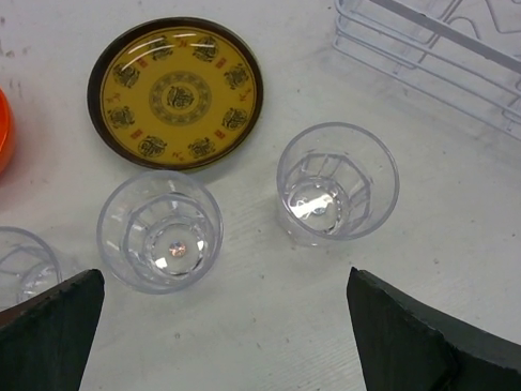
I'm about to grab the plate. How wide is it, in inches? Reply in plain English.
I'd put it at 5.9 inches.
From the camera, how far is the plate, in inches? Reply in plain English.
About 14.7 inches.
